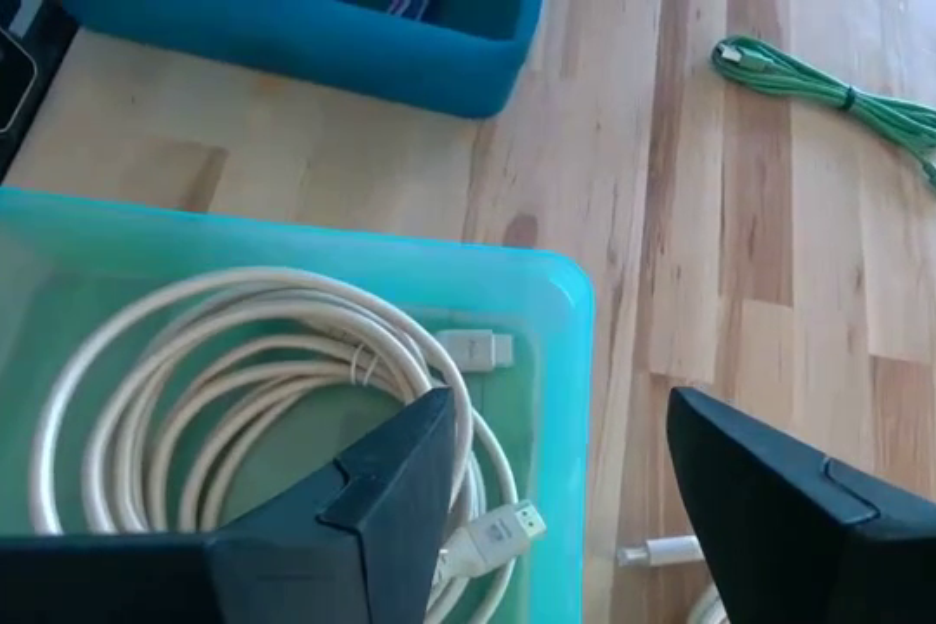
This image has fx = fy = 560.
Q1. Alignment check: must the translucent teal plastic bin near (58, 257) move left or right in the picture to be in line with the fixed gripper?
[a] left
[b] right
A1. [b]

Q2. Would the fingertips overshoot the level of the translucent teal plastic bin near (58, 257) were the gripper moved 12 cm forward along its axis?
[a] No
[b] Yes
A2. [a]

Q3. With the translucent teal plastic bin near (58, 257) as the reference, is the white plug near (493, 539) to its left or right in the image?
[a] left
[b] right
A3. [b]

